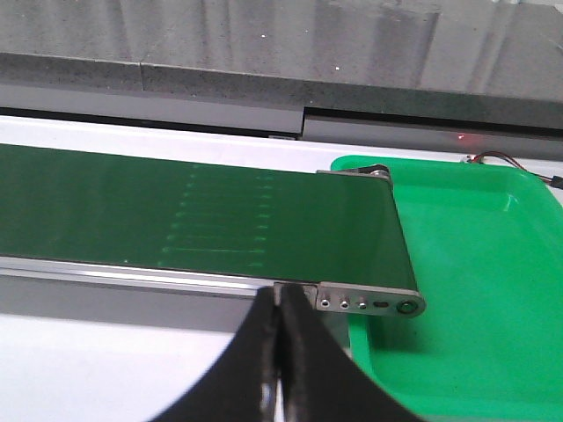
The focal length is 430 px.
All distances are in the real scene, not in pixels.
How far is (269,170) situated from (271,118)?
197mm

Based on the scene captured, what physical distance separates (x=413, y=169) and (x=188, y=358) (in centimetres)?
35.1

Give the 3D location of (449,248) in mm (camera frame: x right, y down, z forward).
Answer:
(184, 51, 470)

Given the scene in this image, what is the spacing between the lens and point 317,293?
0.327m

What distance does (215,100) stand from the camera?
1.964 ft

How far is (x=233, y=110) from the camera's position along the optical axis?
0.610m

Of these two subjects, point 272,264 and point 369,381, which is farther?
point 272,264

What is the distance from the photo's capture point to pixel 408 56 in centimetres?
67.5

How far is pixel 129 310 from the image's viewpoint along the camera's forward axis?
14.87 inches

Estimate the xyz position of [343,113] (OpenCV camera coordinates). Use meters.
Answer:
(0.092, -0.124, 0.617)

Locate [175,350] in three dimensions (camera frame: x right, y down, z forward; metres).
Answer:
(-0.083, 0.120, 0.351)

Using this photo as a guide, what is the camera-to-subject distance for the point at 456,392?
13.20 inches

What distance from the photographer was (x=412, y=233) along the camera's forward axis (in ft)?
1.594

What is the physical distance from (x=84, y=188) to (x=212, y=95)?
25.1 centimetres

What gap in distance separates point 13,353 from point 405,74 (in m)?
0.558

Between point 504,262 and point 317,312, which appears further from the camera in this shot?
point 504,262

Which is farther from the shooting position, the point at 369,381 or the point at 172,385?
the point at 172,385

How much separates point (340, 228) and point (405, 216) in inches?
6.41

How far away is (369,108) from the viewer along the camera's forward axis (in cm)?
59.2

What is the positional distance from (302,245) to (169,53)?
1.275 feet

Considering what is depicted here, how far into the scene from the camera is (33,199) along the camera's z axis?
37.7 cm

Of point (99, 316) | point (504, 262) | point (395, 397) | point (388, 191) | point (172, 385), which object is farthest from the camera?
point (504, 262)

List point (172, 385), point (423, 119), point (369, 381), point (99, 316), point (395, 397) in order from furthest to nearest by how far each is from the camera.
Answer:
1. point (423, 119)
2. point (99, 316)
3. point (172, 385)
4. point (395, 397)
5. point (369, 381)
